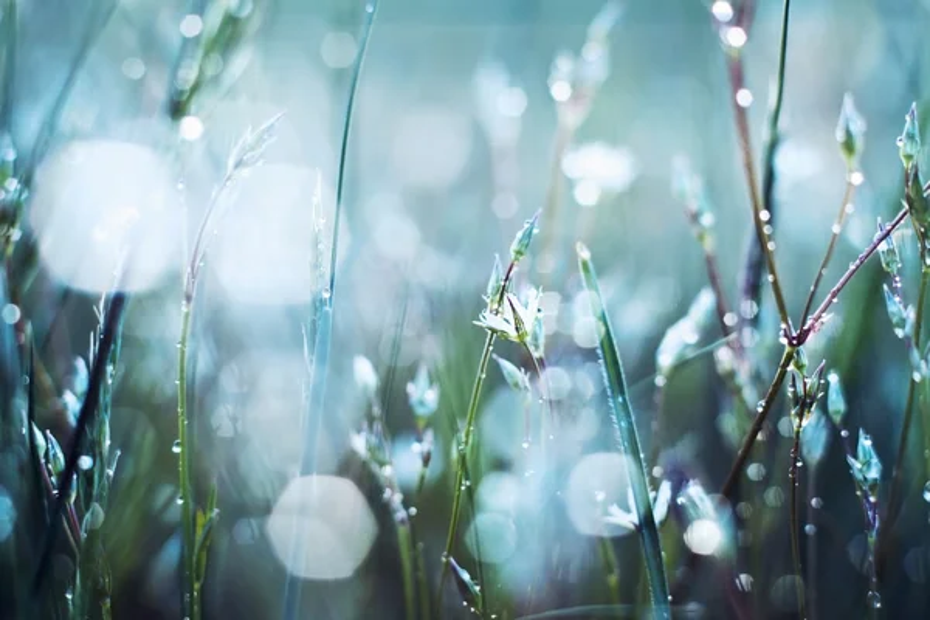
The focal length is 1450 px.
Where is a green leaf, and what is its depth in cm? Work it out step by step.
Location: (205, 535)
Edge pixels: (196, 583), (214, 484)
Size in pixels = √((214 - 196)² + (583 - 484)²) = 101 px
Real size ≈ 1.7 cm
Distance from the camera = focal length × real size / size in pixels = 1450 × 1.7 / 101 = 24.4 cm
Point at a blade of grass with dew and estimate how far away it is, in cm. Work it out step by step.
Location: (79, 428)
Edge pixels: (36, 602), (120, 292)
Size in pixels = √((120 - 36)² + (602 - 292)²) = 321 px
Real size ≈ 5.3 cm
Distance from the camera = focal length × real size / size in pixels = 1450 × 5.3 / 321 = 23.9 cm
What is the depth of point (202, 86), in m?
0.24
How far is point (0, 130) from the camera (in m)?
0.28
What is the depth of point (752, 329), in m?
0.29
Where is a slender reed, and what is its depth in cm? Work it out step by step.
Location: (495, 327)
Edge pixels: (439, 600), (538, 213)
Size in pixels = √((538 - 439)² + (600 - 213)²) = 399 px
Real size ≈ 6.8 cm
Distance from the camera = focal length × real size / size in pixels = 1450 × 6.8 / 399 = 24.7 cm
